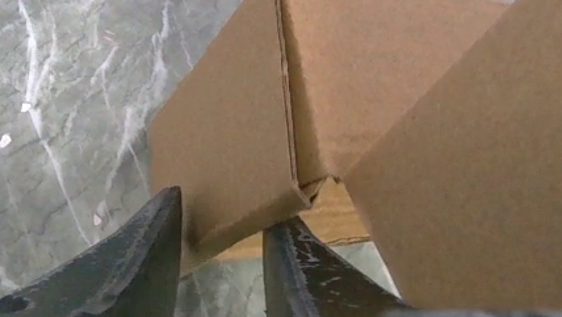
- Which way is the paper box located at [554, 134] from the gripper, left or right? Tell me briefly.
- Right, as far as I can tell.
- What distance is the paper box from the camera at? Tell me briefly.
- Depth: 0.076 m.
